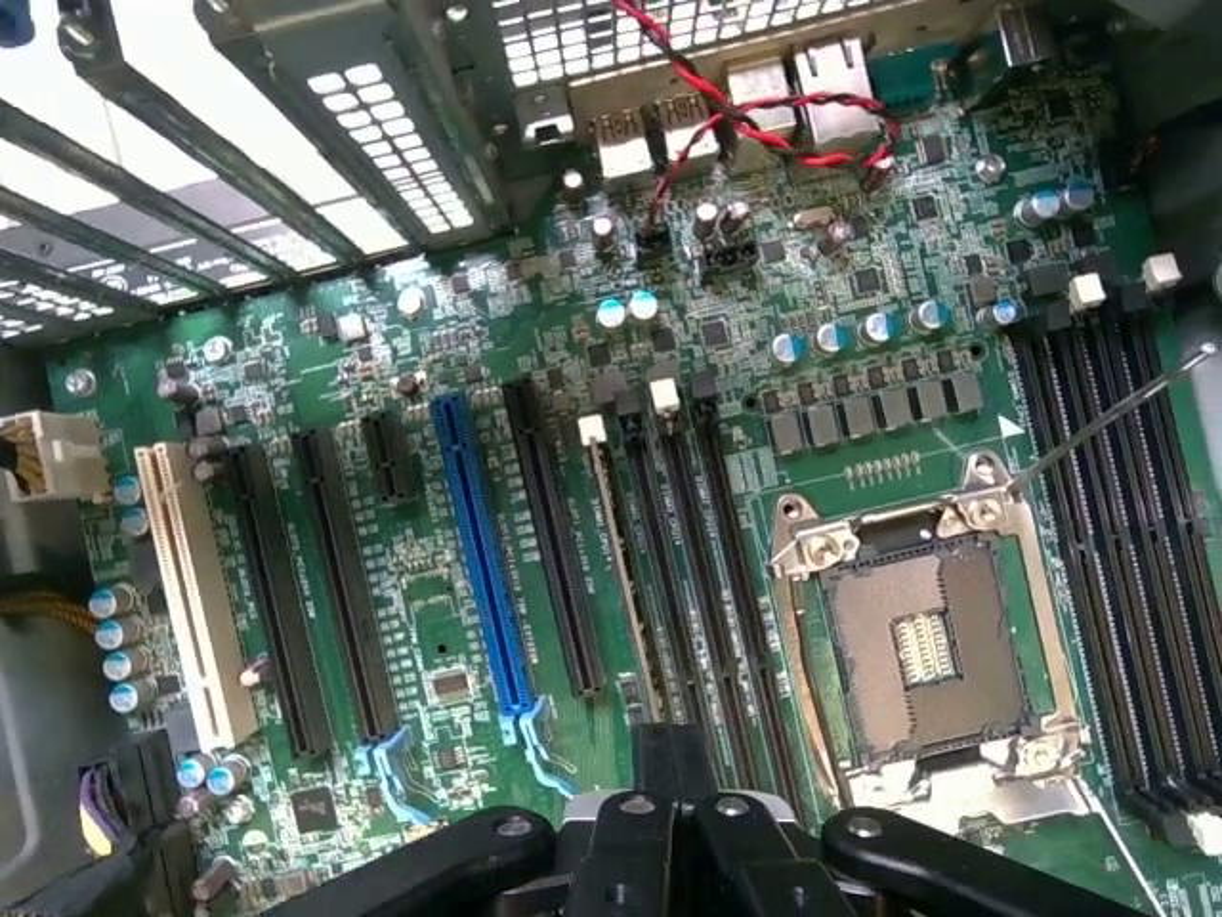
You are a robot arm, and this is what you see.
In reality, the open CPU socket at 928,642 is 7.7 cm wide.
From the lens, the ram at 617,547 is about 21.3 cm away.
